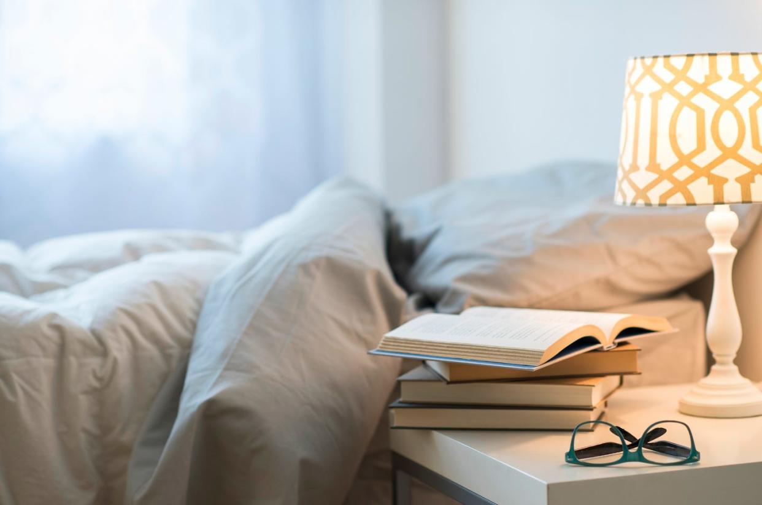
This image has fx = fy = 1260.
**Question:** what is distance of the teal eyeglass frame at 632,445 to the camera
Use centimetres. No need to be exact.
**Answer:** 132 centimetres.

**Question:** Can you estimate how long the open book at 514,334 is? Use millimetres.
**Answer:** 343 millimetres.

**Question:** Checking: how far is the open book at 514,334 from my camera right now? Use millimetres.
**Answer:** 1425 millimetres.

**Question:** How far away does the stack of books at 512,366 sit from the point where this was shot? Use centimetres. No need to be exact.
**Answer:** 135 centimetres.

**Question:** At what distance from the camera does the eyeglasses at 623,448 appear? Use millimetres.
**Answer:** 1289 millimetres.

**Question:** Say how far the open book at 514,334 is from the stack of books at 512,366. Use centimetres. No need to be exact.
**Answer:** 8 centimetres.

